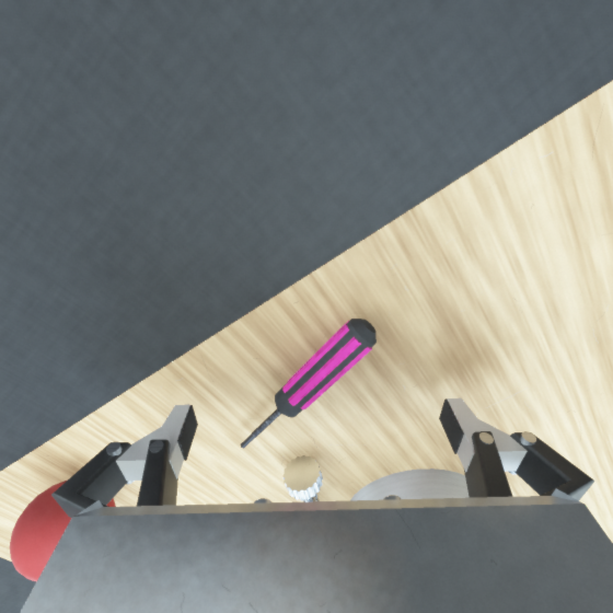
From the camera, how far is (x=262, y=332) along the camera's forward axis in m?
0.132

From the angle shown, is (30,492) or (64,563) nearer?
(64,563)

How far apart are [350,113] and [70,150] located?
0.086 m

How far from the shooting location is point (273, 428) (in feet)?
0.527

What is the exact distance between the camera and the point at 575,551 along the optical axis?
0.070 meters

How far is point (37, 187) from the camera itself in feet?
0.343

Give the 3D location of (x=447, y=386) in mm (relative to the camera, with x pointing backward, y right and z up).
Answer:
(-148, 64, -37)

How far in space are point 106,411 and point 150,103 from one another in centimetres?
13.3

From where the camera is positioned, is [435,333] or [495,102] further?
[435,333]

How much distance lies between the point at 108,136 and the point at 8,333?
0.310 ft

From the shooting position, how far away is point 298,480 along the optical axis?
0.160 metres

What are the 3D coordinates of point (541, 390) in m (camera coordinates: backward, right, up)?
(-0.150, 0.108, -0.039)

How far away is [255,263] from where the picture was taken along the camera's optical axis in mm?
118

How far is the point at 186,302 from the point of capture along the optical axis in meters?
0.126

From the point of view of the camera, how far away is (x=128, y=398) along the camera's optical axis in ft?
0.492

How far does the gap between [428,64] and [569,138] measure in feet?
0.163

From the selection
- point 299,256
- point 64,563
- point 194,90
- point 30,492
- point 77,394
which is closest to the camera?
point 64,563
